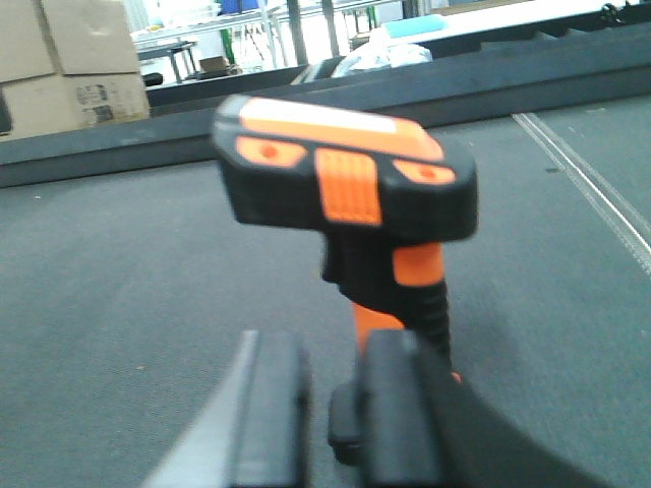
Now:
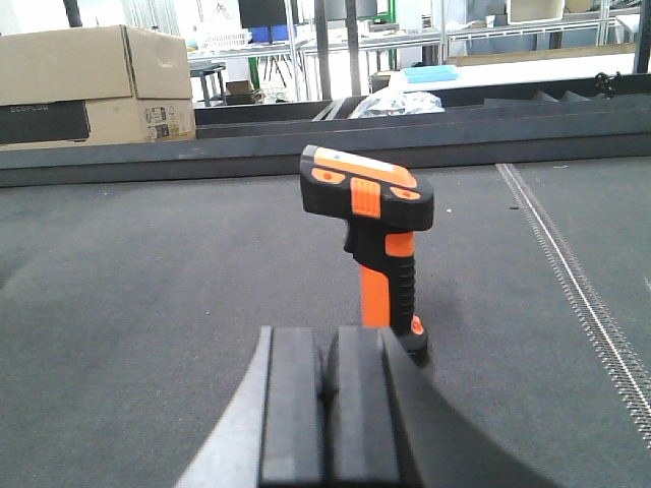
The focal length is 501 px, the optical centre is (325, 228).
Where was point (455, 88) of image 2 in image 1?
[444, 38]
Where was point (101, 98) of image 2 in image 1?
[19, 79]
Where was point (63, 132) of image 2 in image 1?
out of view
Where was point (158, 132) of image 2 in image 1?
[98, 115]
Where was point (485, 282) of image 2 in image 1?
[538, 284]
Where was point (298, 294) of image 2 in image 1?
[270, 325]
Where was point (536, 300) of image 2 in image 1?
[623, 309]
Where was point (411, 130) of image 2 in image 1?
[404, 83]
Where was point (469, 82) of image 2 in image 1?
[458, 31]
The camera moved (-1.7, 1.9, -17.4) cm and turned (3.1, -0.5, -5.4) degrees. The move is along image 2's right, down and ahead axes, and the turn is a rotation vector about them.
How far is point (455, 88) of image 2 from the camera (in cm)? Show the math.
Same point in image 1: (444, 38)
Lens distortion: small
Without the rotation = (444, 38) rotated by (-3.1, 0.5, 5.4) degrees = (462, 80)
Disparity in y = 80 - 88 = -8 px, too small to triangulate
Estimated depth ≈ 191.4 cm
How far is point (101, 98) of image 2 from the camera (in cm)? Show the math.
Same point in image 1: (19, 79)
Lens distortion: small
Without the rotation = (19, 79) rotated by (-3.1, 0.5, 5.4) degrees = (44, 82)
Disparity in x = 44 - 101 = -57 px
Pixels from centre = 44 - 325 = -281 px
Depth = (focal length * move right - pixels from centre * move ahead) / disparity = (501 * (-1.7) - (-281) * (-17.4)) / (-57) = (-851.7 - 4889.4) / (-57) = -5741.1 / (-57) = 100.7 cm
